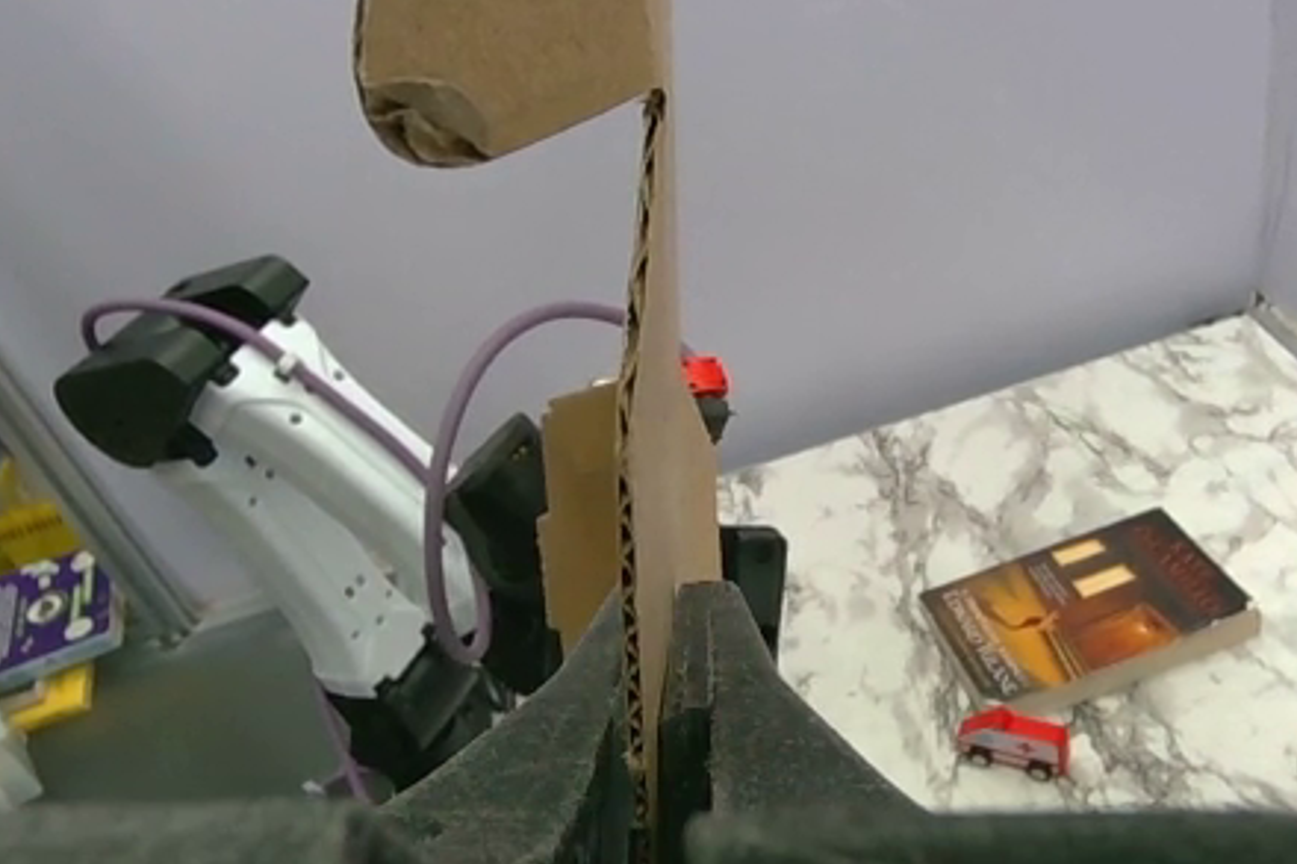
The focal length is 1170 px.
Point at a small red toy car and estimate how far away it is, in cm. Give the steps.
Pixel: (1000, 738)
Edge pixels: (958, 726), (1067, 753)
Size in the image = sqrt((1067 - 958)**2 + (753 - 726)**2) = 112 px
Actual size ~ 6.9 cm
Distance from the camera = focal length * actual size / size in the image = 1170 * 6.9 / 112 = 72.1 cm
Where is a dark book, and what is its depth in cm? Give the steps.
Pixel: (1065, 623)
Edge pixels: (958, 662), (1219, 569)
Size in the image = sqrt((1219 - 958)**2 + (662 - 569)**2) = 277 px
Actual size ~ 19.5 cm
Distance from the camera = focal length * actual size / size in the image = 1170 * 19.5 / 277 = 82.4 cm
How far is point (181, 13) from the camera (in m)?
0.76
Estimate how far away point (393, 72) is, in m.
0.12
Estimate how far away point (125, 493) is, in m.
0.96
